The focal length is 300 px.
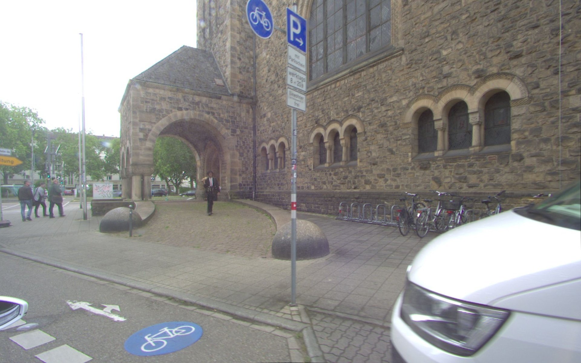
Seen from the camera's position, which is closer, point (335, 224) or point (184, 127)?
point (335, 224)

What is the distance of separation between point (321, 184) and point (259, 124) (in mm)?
7185

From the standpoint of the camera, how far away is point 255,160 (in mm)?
19214

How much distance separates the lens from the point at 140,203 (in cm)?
1447

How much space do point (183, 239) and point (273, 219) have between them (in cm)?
338

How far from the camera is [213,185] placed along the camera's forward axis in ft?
43.0

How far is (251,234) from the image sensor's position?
8923 millimetres

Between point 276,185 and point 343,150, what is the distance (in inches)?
216

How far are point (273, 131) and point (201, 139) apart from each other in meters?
6.95

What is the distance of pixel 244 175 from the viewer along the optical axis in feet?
62.1

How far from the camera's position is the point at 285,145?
53.7 feet

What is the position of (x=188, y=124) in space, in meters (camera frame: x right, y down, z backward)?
(-6.74, -3.95, -19.60)

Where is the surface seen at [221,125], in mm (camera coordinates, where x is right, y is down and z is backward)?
(-4222, -3629, -18086)

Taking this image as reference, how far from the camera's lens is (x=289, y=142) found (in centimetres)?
1607

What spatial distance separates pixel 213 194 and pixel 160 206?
3.65 m

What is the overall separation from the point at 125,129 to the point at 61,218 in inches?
286

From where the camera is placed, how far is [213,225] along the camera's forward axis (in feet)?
34.5

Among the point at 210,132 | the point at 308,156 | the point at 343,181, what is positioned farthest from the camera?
the point at 210,132

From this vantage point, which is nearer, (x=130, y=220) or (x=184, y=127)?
(x=130, y=220)

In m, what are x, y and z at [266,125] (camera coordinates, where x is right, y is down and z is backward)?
(-1.52, -3.64, -18.23)

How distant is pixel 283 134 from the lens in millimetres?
16534

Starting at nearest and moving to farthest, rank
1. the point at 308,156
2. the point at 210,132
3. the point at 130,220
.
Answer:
the point at 130,220
the point at 308,156
the point at 210,132

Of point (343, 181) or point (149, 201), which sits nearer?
point (343, 181)
